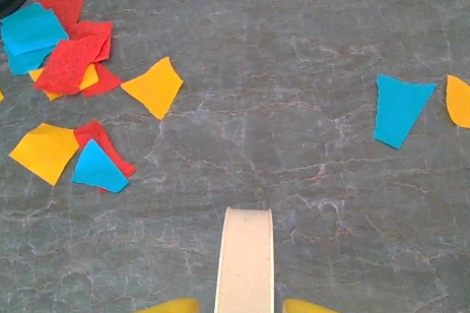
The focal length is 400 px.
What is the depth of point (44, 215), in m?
0.302
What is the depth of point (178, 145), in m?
0.322
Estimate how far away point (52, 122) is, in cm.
34.2
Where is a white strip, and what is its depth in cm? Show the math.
Location: (245, 272)
Endpoints: (218, 275), (273, 277)
Size in the image = sqrt((273 - 218)**2 + (277 - 275)**2) = 55 px
Actual size ~ 2.2 cm
Depth = focal length * actual size / size in the image = 400 * 2.2 / 55 = 16.0 cm
